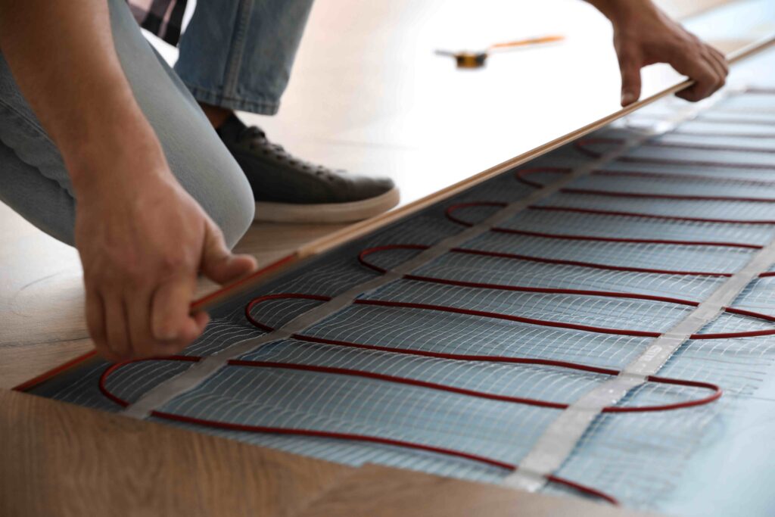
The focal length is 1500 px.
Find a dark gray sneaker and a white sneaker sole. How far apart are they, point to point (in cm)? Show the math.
Dark gray sneaker: at (301, 183), depth ≈ 183.9 cm
White sneaker sole: at (326, 211), depth ≈ 185.0 cm
Offset in the image plane ≈ 4.5 cm
Depth offset = 185.0 − 183.9 = 1.1 cm
Distance = √(offset in the image plane² + depth offset²) = √(4.5² + 1.1²) = 4.6 cm
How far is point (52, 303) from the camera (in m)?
1.70
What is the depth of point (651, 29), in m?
1.89
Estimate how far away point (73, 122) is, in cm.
129.2
